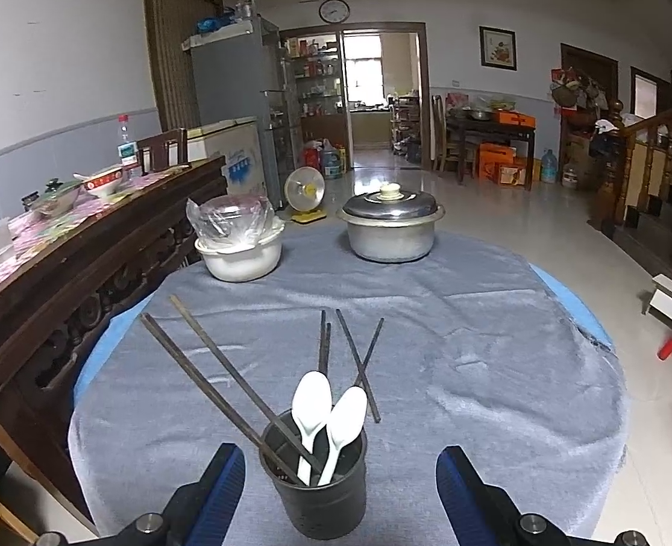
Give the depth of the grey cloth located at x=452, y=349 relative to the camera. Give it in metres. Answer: 0.5 m.
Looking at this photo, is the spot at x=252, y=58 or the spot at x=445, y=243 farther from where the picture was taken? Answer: The spot at x=252, y=58.
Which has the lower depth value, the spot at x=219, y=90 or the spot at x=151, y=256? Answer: The spot at x=151, y=256.
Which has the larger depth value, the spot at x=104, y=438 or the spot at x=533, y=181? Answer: The spot at x=533, y=181.
